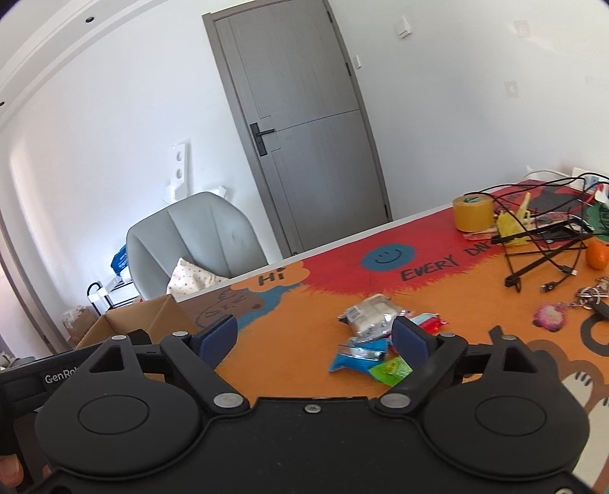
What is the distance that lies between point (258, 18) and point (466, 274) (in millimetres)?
2013

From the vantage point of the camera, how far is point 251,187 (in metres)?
1.854

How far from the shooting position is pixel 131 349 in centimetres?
7.3

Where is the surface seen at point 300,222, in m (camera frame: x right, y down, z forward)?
(-0.090, -0.196, 2.000)

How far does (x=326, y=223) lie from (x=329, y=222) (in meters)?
0.022

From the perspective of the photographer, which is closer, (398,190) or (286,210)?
(398,190)

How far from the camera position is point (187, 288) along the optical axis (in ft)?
2.803

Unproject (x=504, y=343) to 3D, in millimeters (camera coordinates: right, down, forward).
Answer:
(64, 31, 75)

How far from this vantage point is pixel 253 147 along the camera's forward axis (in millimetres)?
1757

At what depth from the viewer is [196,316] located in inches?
18.86

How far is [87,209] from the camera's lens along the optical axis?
168.6 cm

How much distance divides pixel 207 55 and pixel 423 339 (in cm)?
205.6

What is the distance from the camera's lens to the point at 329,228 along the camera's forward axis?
2054 mm

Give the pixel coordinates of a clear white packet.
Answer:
(371, 313)

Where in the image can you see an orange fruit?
(595, 254)

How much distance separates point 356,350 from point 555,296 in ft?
0.839

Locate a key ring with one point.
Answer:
(549, 315)

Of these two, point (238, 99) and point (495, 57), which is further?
point (238, 99)

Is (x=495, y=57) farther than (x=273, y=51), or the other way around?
(x=273, y=51)

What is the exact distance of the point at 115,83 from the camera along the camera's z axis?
1396mm
